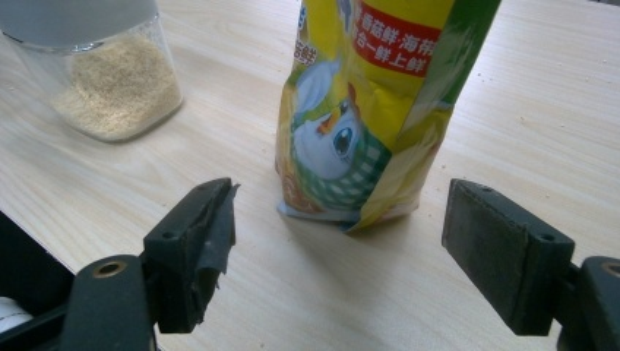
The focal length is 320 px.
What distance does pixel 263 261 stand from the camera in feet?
0.524

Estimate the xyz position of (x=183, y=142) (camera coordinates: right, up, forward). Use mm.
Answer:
(-86, 22, 217)

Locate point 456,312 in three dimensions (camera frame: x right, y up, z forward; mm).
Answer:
(67, -62, 144)

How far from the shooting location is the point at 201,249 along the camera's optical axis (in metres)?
0.074

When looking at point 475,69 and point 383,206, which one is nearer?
point 383,206

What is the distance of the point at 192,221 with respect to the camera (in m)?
0.072

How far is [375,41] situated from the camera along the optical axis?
7.5 cm

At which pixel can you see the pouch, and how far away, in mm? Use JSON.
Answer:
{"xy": [366, 110], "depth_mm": 92}

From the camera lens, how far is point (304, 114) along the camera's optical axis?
0.135m

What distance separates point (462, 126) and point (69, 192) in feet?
0.865

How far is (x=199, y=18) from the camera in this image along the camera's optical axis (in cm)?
35.4

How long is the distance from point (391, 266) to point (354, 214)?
0.038 metres

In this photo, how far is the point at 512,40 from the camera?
32.9 centimetres

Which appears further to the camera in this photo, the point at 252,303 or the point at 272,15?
the point at 272,15

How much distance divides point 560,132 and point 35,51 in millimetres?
337

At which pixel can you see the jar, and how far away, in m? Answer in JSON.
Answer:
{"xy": [117, 81], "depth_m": 0.192}

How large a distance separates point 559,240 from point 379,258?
0.334 feet

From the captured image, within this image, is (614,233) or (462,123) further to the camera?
(462,123)

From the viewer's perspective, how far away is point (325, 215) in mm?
158
